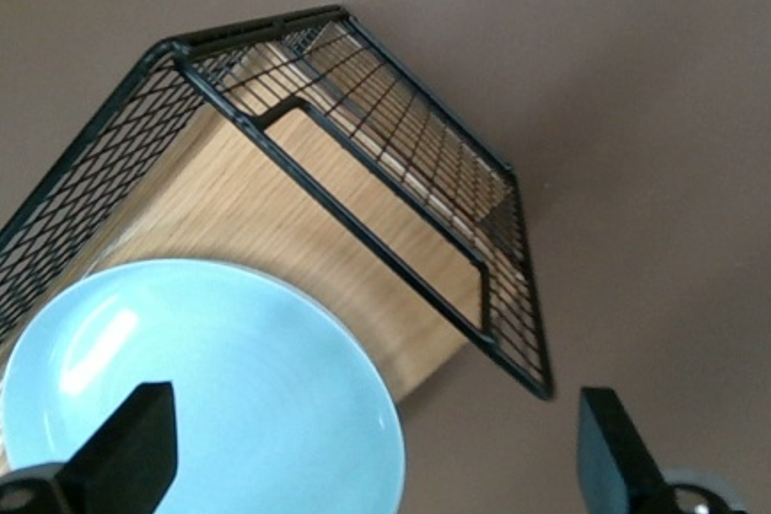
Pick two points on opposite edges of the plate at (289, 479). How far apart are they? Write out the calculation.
Actual size: about 18.2 cm
Edges: (2, 418), (397, 418)
Size in the image = 397 - 2 = 395 px
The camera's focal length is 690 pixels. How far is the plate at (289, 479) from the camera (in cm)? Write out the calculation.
Distance = focal length * actual size / size in the image = 690 * 18.2 / 395 = 31.8 cm
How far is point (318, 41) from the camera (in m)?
0.376
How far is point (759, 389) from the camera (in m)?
0.477
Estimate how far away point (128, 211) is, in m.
0.313
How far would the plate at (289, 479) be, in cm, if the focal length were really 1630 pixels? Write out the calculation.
Distance = focal length * actual size / size in the image = 1630 * 18.2 / 395 = 75.1 cm
